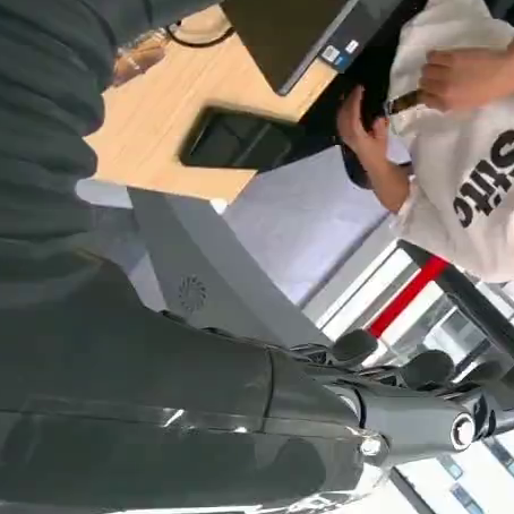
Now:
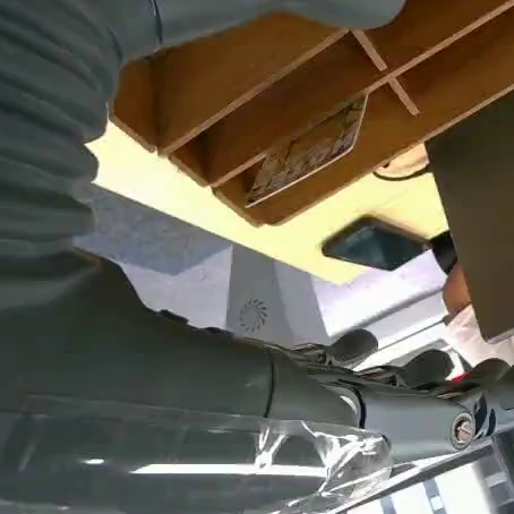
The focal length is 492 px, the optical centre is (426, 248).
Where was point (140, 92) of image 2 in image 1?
out of view
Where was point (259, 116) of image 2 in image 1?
out of view
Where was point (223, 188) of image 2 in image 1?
out of view
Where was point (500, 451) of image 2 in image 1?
[501, 347]
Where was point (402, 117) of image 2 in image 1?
out of view
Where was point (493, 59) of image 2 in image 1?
out of view
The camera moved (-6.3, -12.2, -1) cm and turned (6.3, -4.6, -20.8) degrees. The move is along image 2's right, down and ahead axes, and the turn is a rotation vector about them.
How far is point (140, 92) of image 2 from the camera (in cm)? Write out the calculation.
Same point in image 1: out of view, so can't triangulate
Estimated depth ≈ 21.6 cm
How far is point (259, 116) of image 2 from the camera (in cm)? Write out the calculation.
Same point in image 1: out of view, so can't triangulate
Estimated depth ≈ 22.8 cm
